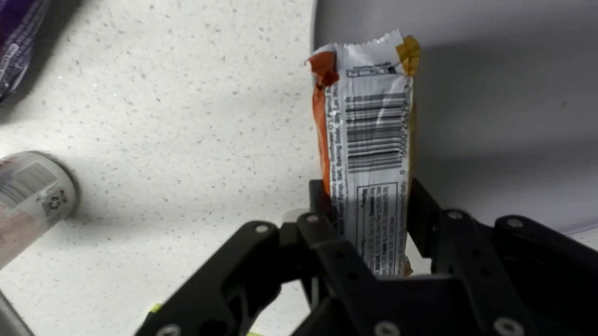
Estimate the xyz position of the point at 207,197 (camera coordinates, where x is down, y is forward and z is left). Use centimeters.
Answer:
(2.2, 25.6, 7.0)

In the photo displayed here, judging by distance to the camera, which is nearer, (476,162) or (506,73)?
(506,73)

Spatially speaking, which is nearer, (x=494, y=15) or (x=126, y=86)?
(x=494, y=15)

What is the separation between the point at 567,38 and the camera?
0.193 m

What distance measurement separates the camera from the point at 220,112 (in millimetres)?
227

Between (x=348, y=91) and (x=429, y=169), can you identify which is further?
(x=429, y=169)

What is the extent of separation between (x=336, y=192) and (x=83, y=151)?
0.195 meters

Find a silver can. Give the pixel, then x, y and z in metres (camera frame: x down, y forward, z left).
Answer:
[30, 185], at (0.011, 0.221, 0.175)

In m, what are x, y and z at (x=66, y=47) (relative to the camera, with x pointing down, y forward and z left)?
(-0.075, 0.214, 0.147)

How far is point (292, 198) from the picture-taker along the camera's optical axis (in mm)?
252

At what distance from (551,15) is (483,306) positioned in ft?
0.616

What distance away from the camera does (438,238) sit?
4.77 inches

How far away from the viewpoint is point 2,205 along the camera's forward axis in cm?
20.3

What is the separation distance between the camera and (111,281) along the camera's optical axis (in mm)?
299

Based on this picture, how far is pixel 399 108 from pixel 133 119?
17.8 centimetres

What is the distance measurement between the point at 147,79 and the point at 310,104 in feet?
0.347

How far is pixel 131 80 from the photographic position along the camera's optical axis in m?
0.221

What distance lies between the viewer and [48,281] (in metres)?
0.305
